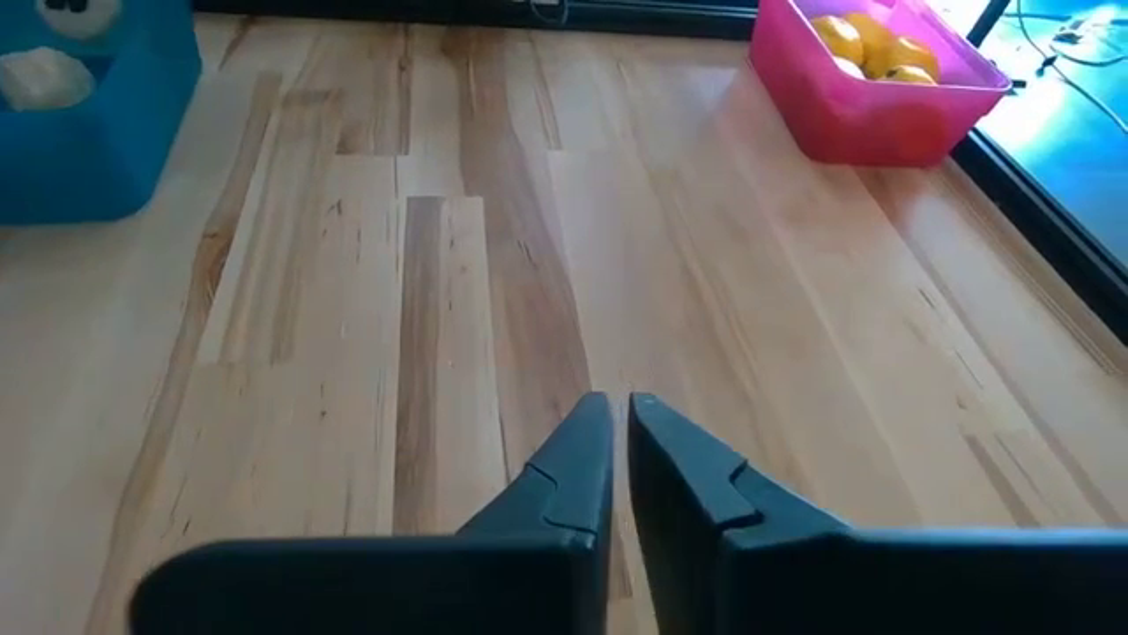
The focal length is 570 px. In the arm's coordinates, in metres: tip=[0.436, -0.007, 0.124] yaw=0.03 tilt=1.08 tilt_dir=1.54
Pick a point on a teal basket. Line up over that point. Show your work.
Teal basket: pixel (83, 152)
Spot straight below the gripper: (564, 606)
Error right in the image ≈ -0.231 m
Error up in the image ≈ 0.170 m
Image right, in the arm's axes = (cos(yaw), sin(yaw)) = (cos(0.03), sin(0.03)) = (1.000, 0.030)
Image up, in the arm's axes = (-sin(yaw), cos(yaw)) = (-0.030, 1.000)
Move = error right * image right + error up * image up = -0.231 * (1.000, 0.030) + 0.170 * (-0.030, 1.000) = (-0.236, 0.163) m
New position = tip + move = (0.436, -0.007) + (-0.236, 0.163) = (0.200, 0.156) m
Distance to move = sqrt((-0.236)^2 + 0.163^2) = 0.287 m
Lined up already (within 0.02 m)? 0.287 >= 0.02, so no
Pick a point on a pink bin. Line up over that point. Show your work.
Pink bin: pixel (864, 122)
Spot straight below the gripper: (564, 606)
Error right in the image ≈ 0.192 m
Error up in the image ≈ 0.294 m
Image right, in the arm's axes = (cos(yaw), sin(yaw)) = (cos(0.03), sin(0.03)) = (1.000, 0.030)
Image up, in the arm's axes = (-sin(yaw), cos(yaw)) = (-0.030, 1.000)
Move = error right * image right + error up * image up = 0.192 * (1.000, 0.030) + 0.294 * (-0.030, 1.000) = (0.183, 0.300) m
New position = tip + move = (0.436, -0.007) + (0.183, 0.300) = (0.619, 0.293) m
Distance to move = sqrt(0.183^2 + 0.300^2) = 0.351 m
Lined up already (within 0.02 m)? 0.351 >= 0.02, so no
